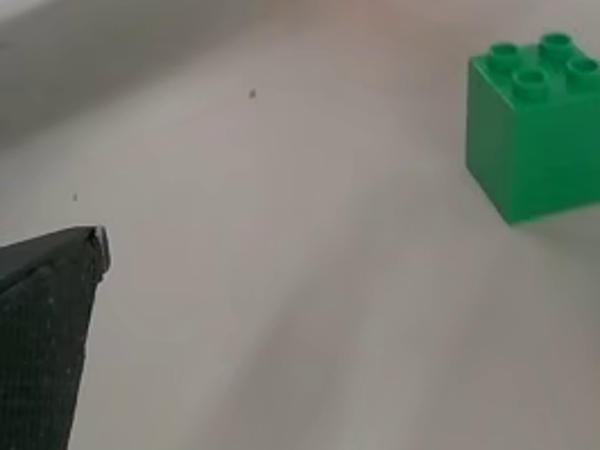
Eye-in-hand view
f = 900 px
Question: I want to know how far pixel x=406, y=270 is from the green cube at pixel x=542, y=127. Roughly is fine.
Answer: 5 cm

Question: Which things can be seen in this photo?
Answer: A green toy brick with studs on top and a dark gripper part are seen over a pale surface with a couple of small dark specks.

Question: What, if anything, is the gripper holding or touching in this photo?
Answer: Nothing

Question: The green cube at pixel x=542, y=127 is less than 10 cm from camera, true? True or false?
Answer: False

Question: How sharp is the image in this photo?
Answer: The image is somewhat soft and blurry, with little fine detail.

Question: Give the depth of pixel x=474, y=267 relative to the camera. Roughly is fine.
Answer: 23 cm

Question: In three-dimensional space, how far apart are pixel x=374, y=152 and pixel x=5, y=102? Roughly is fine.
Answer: 14 cm

